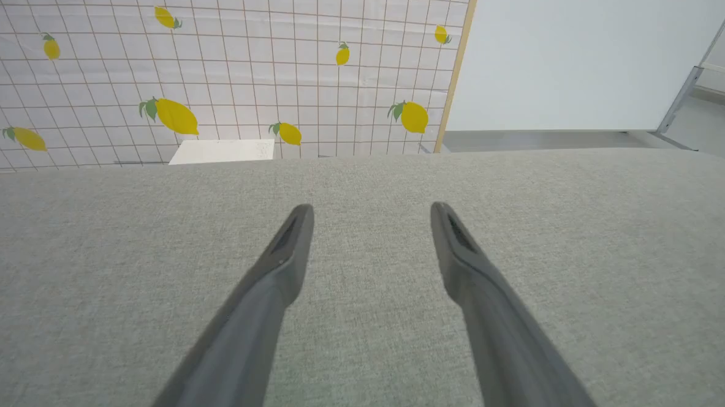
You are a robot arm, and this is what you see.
**Question:** At what distance from the camera does the spot at (x=511, y=73) appear, in mm?
**Answer:** 994

**Question:** How far does the lemon-patterned wall located at (x=216, y=67) sit from the spot at (x=174, y=253), in mm?
**Answer:** 608

**Question:** What's the distance from my viewpoint to the lemon-patterned wall located at (x=216, y=67), in mm?
**Answer:** 637

**Question:** Could you work out the distance between the spot at (x=511, y=73) and the spot at (x=516, y=5), in mm?
**Answer:** 209

**Question:** What depth would a depth sensor at the camera report for the spot at (x=445, y=125), in mm?
**Answer:** 842

**Question:** What depth would a depth sensor at the camera report for the spot at (x=78, y=404), in mm?
**Answer:** 108

**Question:** checking depth order, the spot at (x=618, y=157) or the spot at (x=246, y=238) nearer the camera?
**Answer:** spot at (x=246, y=238)

**Question:** How far from the camera would you say the spot at (x=516, y=5) is, in mm?
**Answer:** 857

